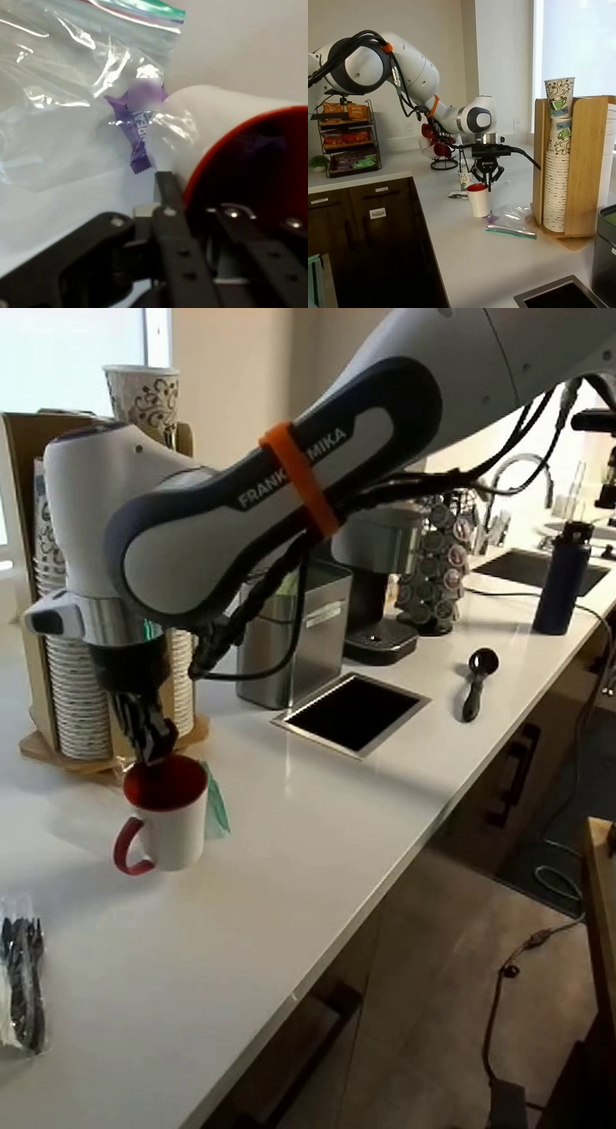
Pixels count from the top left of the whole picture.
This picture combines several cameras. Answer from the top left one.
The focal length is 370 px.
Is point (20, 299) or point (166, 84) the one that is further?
point (166, 84)

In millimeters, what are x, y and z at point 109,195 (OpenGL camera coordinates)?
(-35, -33, -287)

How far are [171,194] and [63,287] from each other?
0.210 ft

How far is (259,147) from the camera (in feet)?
0.75

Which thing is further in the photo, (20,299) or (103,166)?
(103,166)

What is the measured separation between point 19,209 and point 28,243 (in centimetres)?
3.0

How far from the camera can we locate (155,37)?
0.26 m

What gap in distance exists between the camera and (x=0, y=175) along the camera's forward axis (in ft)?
0.90

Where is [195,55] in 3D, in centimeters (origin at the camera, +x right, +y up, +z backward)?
(2.9, 7.0, -27.1)

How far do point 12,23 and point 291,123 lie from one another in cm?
19.1

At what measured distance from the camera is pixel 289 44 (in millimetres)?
279

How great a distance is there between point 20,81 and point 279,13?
18.9cm

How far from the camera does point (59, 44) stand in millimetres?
254

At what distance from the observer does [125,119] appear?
10.72 inches

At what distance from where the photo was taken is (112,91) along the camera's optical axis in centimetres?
26.8

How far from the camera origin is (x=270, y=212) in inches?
8.74

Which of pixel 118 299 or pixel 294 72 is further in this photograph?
pixel 294 72
